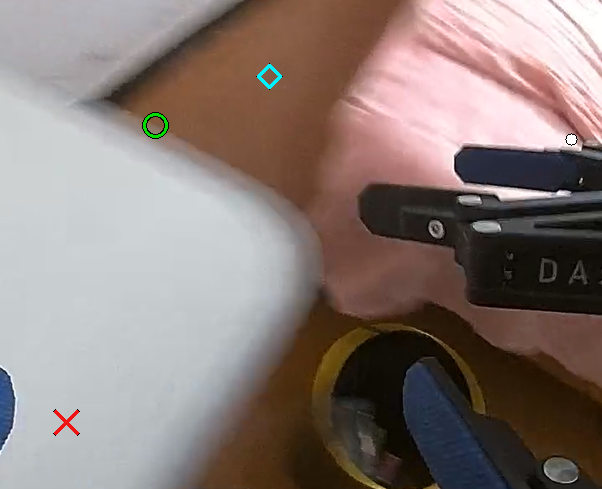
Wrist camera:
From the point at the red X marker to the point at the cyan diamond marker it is 130 cm.
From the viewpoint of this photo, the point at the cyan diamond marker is 136 cm away.
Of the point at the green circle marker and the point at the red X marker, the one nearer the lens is the point at the red X marker.
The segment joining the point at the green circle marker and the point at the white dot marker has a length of 89 cm.
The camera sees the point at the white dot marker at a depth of 85 cm.
